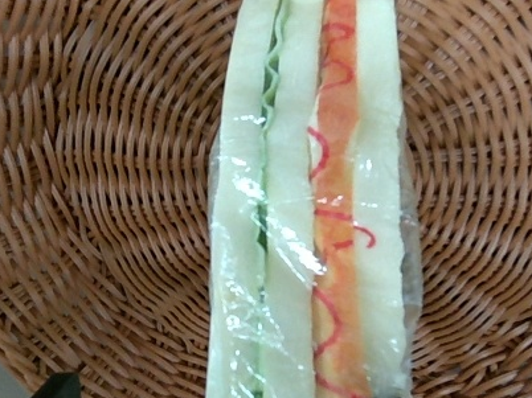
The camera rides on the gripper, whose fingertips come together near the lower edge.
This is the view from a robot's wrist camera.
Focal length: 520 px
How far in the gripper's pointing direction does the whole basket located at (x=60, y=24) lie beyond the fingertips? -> About 0.046 m along the axis.
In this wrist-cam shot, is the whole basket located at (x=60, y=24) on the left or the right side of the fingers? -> Left.
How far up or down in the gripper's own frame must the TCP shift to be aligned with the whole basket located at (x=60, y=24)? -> Move the gripper 0.118 m up.
